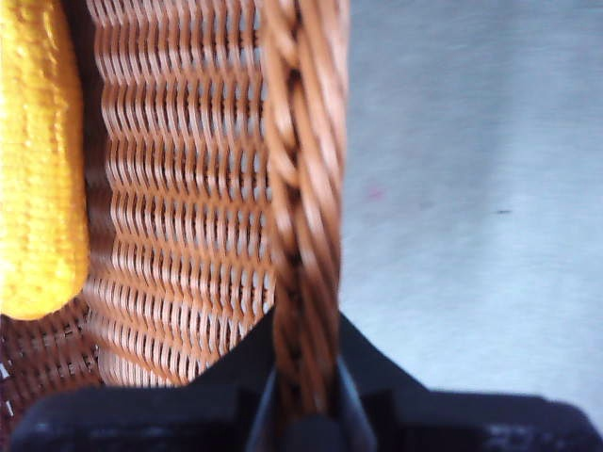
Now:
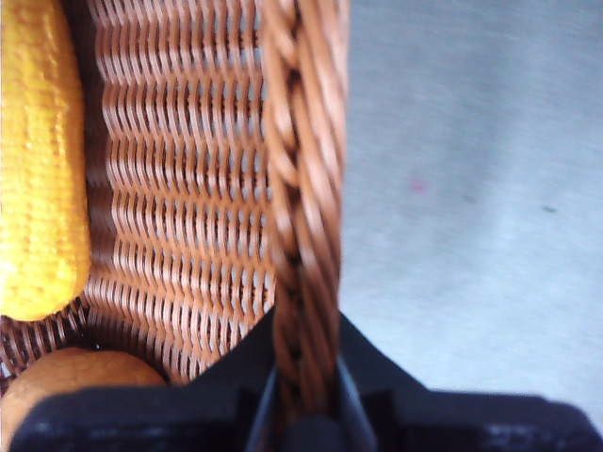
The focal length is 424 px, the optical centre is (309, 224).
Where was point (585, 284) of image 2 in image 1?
[546, 285]
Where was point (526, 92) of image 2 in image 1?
[476, 99]
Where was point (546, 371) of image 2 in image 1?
[513, 373]
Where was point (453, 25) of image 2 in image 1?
[402, 37]
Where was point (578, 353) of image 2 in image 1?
[543, 354]
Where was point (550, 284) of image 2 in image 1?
[511, 286]
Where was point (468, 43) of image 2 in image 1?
[418, 54]
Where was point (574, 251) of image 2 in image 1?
[532, 253]
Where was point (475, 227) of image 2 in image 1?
[434, 232]
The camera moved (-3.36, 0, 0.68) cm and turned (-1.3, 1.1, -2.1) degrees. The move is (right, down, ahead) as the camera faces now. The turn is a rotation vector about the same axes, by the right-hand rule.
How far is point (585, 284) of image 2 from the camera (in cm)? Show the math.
In image 1: (546, 285)
Lens distortion: small
Without the rotation = (546, 285) rotated by (1.3, -1.1, 2.1) degrees = (533, 283)
Parallax in x = 533 - 585 = -52 px
Pixels from centre = 533 - 309 = 224 px
Depth = (focal length * move right - pixels from centre * move ahead) / parallax = (424 * (-3.36) - 224 * 0.68) / (-52) = (-1424.64 - 152.32) / (-52) = -1576.96 / (-52) = 30.3 cm
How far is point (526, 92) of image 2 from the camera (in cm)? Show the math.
In image 1: (476, 99)
Lens distortion: small
Without the rotation = (476, 99) rotated by (1.3, -1.1, 2.1) degrees = (472, 96)
Parallax in x = 472 - 526 = -54 px
Pixels from centre = 472 - 309 = 163 px
Depth = (focal length * move right - pixels from centre * move ahead) / parallax = (424 * (-3.36) - 163 * 0.68) / (-54) = (-1424.64 - 110.84) / (-54) = -1535.48 / (-54) = 28.4 cm
